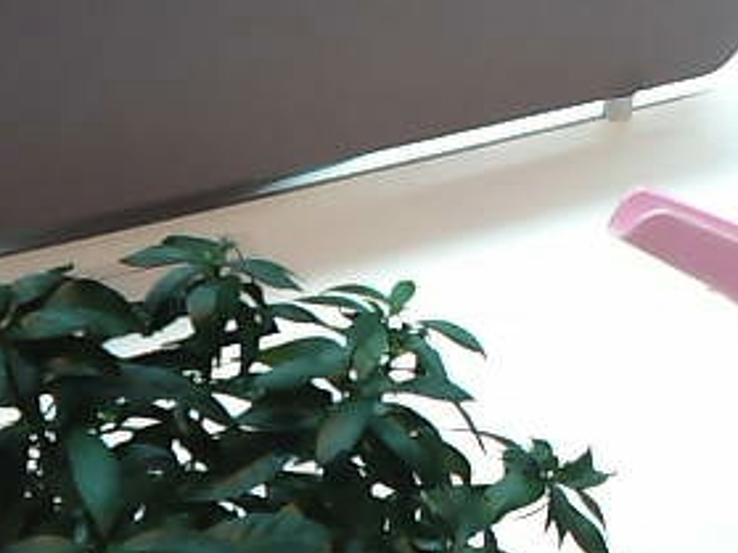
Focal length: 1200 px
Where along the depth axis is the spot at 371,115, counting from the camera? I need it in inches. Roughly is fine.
33
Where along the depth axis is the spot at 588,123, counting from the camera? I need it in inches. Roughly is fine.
37
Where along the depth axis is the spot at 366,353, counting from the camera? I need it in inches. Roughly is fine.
13
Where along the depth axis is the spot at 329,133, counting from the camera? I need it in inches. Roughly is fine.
33
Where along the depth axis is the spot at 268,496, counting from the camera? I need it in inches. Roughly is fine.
11
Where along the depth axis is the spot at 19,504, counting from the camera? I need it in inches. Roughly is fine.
10
